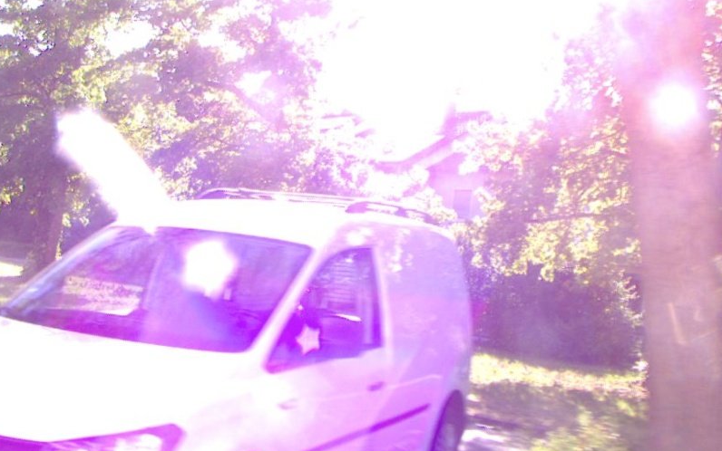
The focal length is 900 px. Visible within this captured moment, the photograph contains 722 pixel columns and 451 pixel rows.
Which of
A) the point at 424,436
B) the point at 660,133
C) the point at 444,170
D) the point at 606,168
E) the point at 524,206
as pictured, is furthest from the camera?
the point at 444,170

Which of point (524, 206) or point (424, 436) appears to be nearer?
point (424, 436)

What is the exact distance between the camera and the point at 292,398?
3877mm

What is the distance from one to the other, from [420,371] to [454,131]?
36505 mm

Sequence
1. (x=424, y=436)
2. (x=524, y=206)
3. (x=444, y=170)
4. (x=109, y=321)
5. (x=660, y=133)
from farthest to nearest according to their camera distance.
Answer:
(x=444, y=170)
(x=524, y=206)
(x=424, y=436)
(x=660, y=133)
(x=109, y=321)

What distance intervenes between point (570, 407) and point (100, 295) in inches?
327

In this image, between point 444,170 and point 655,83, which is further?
point 444,170

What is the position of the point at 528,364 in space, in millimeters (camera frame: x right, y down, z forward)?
(3413, 2772, 18497)

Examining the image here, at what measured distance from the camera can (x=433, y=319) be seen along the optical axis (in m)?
5.55

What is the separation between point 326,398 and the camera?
4187mm

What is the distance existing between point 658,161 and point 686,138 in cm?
16

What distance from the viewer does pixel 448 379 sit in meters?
5.80

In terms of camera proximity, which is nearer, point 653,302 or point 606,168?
point 653,302

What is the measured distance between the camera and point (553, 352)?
21856mm

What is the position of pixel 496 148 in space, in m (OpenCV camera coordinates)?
(2.54, -1.40, 17.17)

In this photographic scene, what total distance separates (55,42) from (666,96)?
2189 cm

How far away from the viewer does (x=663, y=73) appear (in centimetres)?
430

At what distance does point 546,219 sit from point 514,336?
319 inches

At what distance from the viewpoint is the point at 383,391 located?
4.82 metres

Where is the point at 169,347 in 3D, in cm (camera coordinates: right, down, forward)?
(-83, 51, 380)

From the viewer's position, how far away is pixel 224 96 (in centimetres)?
2010

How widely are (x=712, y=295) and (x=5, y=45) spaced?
24848 millimetres

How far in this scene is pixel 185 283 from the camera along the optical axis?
5880 mm
